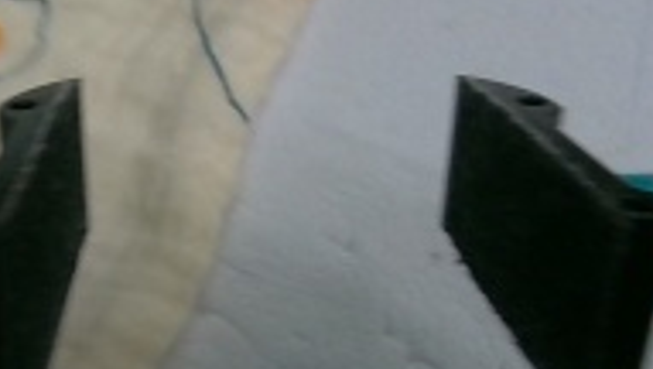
Question: Say how far the point at (138, 29) is from the point at (83, 298). Use centimeters.
Answer: Roughly 5.9 centimetres.

Question: Check which of the point at (172, 35) and the point at (511, 292) is farther from the camera.
Answer: The point at (172, 35) is further.

Question: What's the distance between the point at (278, 97) and the point at (630, 148) (centimeters)?
Answer: Best guess: 6.7 centimetres.

